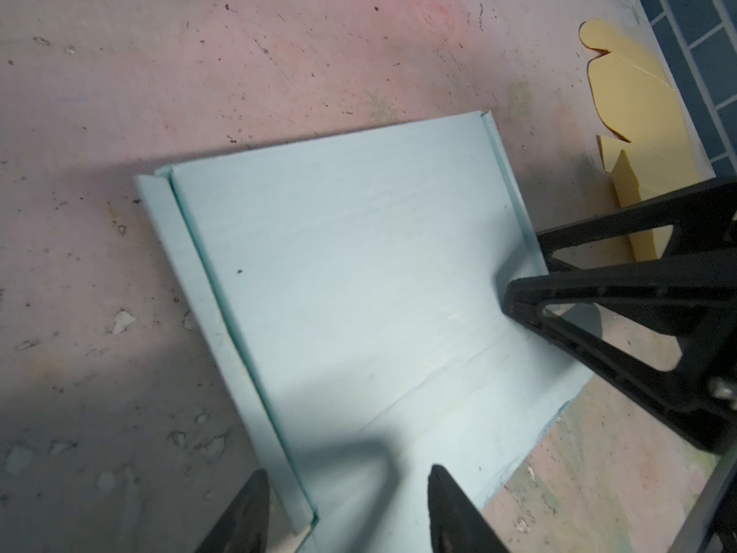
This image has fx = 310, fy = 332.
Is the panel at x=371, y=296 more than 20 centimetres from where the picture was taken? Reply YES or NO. NO.
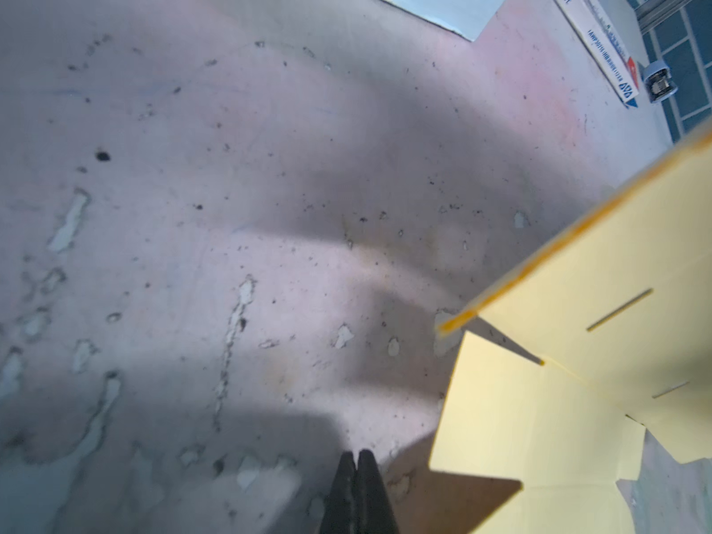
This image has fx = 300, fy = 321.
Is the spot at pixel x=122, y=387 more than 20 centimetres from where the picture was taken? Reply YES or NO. NO.
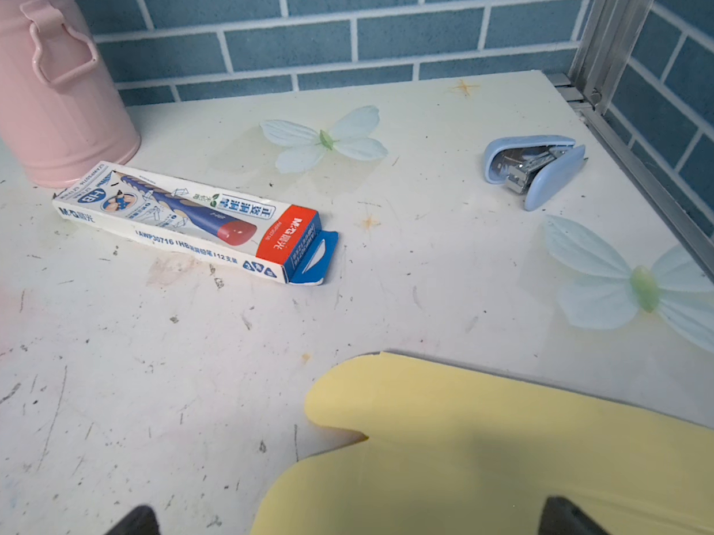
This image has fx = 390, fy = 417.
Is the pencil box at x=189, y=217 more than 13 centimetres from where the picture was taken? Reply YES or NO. YES.
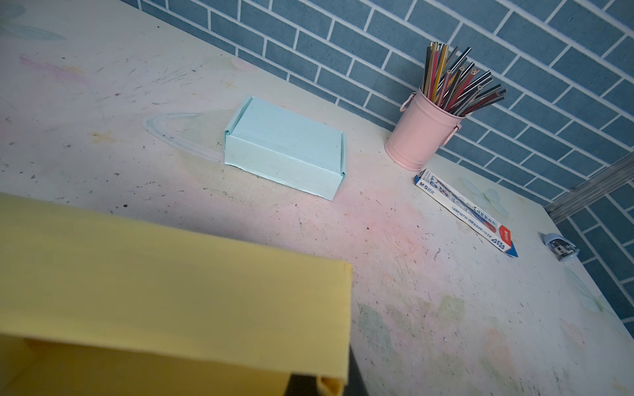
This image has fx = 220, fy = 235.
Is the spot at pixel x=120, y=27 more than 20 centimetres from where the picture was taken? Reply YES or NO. YES.
